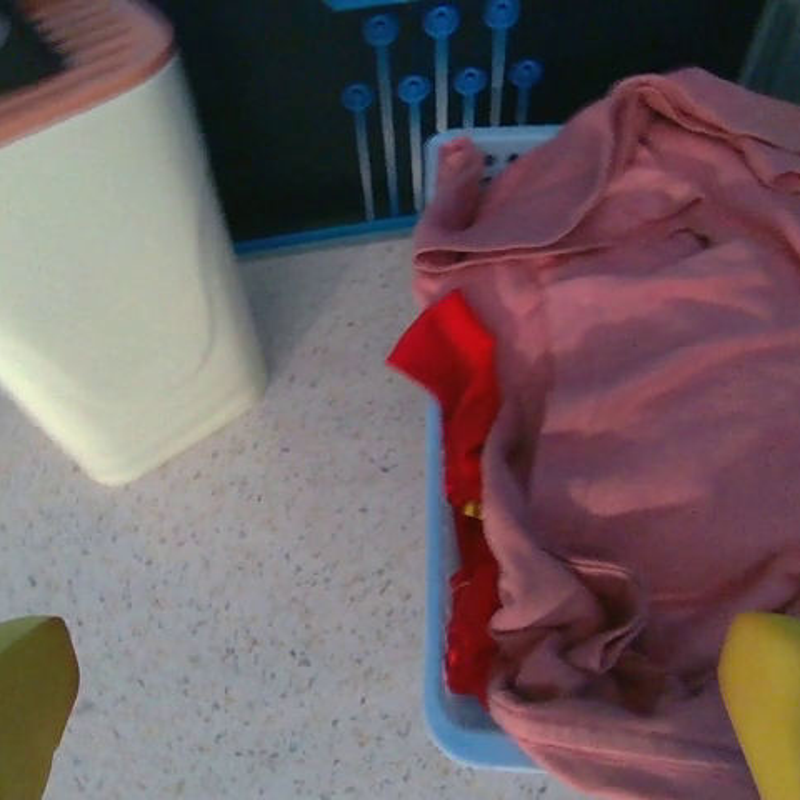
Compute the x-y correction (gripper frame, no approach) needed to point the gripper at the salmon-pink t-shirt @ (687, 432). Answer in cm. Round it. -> right by 11, down by 4
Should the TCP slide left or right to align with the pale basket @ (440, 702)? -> right
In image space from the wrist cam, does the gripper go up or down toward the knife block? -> up
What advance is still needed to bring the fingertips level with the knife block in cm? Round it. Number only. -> 18
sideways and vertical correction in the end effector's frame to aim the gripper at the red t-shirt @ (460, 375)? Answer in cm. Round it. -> right by 3, down by 4
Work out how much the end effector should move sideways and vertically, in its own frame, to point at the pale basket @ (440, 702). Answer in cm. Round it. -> right by 2, down by 11
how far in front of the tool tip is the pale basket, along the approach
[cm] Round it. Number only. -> 8
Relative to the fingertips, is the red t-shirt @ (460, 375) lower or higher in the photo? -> higher
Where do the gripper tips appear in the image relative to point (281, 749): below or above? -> above
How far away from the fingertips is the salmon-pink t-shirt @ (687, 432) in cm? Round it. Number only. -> 19
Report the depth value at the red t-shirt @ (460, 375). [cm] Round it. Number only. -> 28
